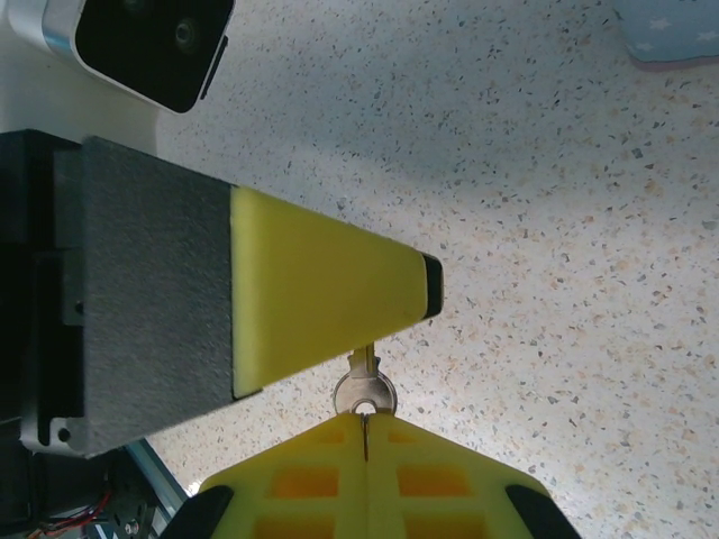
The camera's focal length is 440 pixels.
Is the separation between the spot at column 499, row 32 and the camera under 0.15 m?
No
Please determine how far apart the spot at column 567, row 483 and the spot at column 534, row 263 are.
0.099 m
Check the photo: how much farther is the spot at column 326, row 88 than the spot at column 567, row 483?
0.114 m
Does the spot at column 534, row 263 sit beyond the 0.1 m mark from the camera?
Yes
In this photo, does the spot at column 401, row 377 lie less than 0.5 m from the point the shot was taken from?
Yes
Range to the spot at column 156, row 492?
0.411 m
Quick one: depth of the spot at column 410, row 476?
0.070 m
